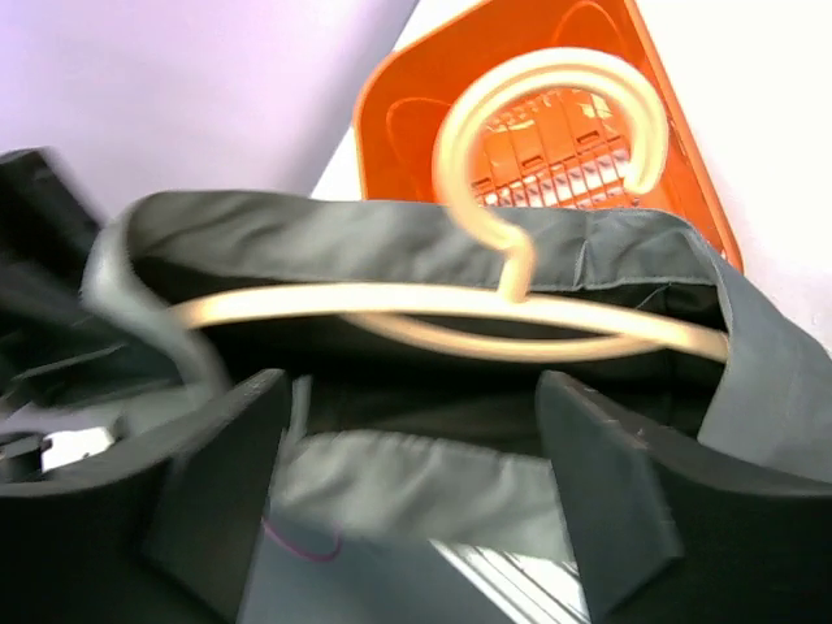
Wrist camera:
Distance from the end of the fingers to the grey cloth seen at (373, 481), please. Answer in centimeters. Use a full sentence.

The grey cloth seen at (373, 481) lies roughly 7.2 cm from the fingertips.

